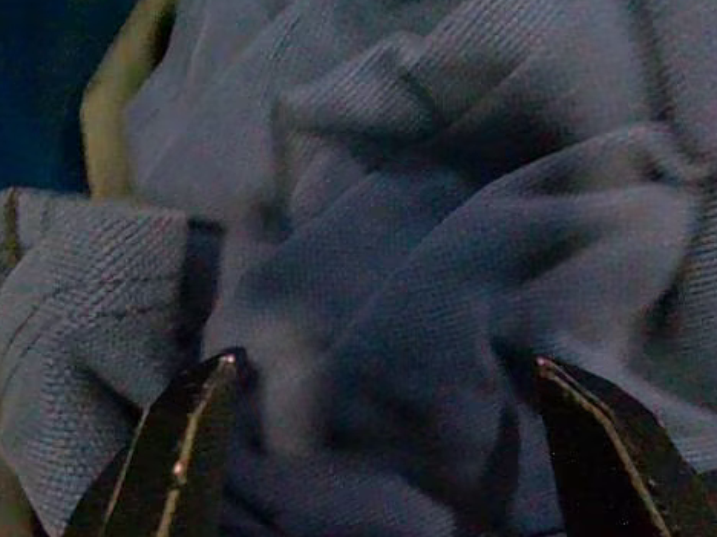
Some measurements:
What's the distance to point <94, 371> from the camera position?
about 11.5 cm
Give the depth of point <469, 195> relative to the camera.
about 11.5 cm
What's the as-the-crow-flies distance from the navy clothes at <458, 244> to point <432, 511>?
about 5.0 cm
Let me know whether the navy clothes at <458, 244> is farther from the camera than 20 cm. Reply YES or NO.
NO
